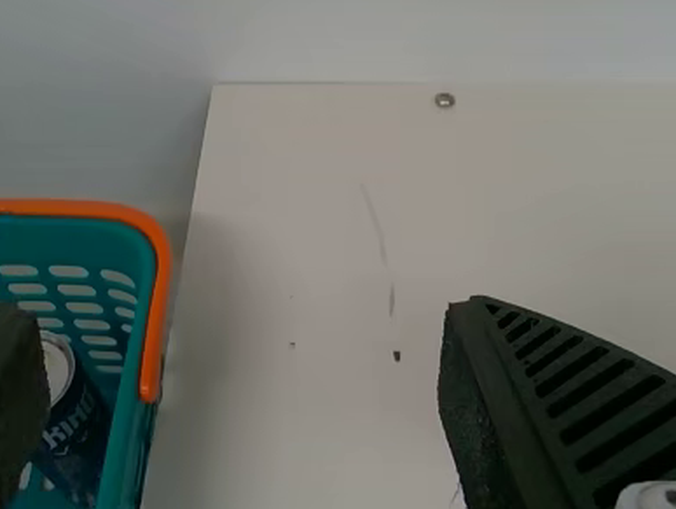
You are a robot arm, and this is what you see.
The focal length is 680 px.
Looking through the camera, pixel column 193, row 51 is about 0.48 meters away.
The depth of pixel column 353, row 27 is 0.47 meters.
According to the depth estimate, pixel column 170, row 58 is 0.49 meters from the camera.
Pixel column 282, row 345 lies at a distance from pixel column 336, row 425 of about 0.06 meters.
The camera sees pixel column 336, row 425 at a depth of 0.36 meters.
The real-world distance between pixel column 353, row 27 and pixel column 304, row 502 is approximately 0.31 meters.
